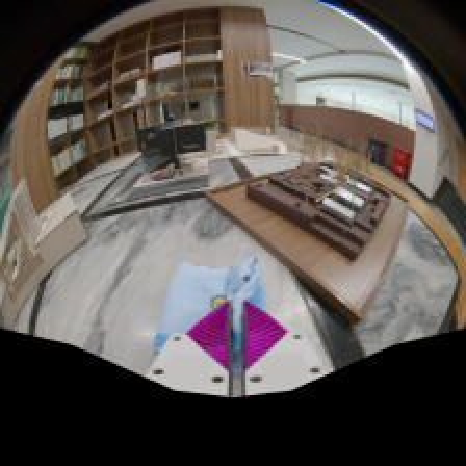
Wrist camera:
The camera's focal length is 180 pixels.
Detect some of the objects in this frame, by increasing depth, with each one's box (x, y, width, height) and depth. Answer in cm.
- wooden tray: [206, 175, 202, 150], 21.7 cm
- brown architectural model: [245, 162, 146, 98], 36.5 cm
- black monitor: [175, 123, 31, 31], 51.0 cm
- black monitor: [137, 123, 40, 48], 62.6 cm

